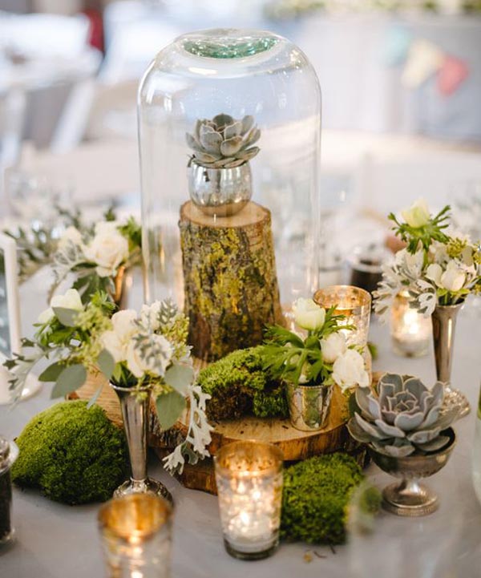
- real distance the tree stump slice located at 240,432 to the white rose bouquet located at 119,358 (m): 0.2
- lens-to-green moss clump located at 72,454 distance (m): 1.3
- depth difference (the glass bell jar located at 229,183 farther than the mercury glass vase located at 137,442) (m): 0.2
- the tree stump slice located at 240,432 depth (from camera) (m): 1.3
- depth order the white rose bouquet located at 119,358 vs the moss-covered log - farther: moss-covered log
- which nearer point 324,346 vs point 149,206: point 324,346
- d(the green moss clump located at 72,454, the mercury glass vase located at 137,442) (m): 0.1
